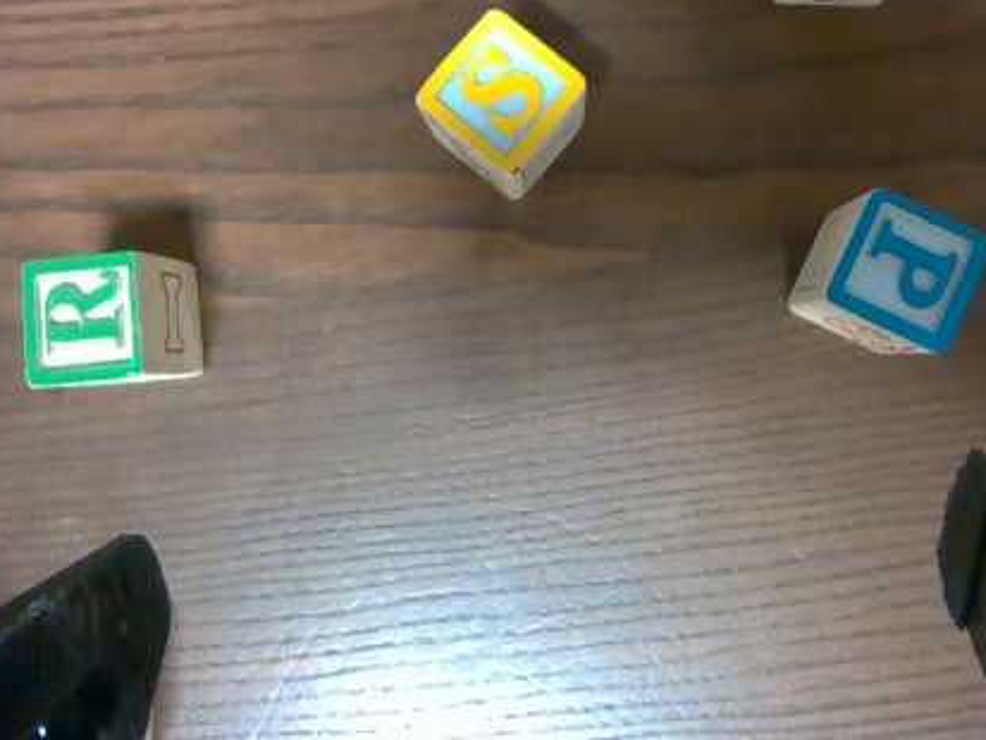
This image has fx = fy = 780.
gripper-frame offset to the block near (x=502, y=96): Left by 0.9cm, then up by 4.1cm, then forward by 11.3cm
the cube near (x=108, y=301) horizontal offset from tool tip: Left by 10.1cm
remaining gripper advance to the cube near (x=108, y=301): 9.1cm
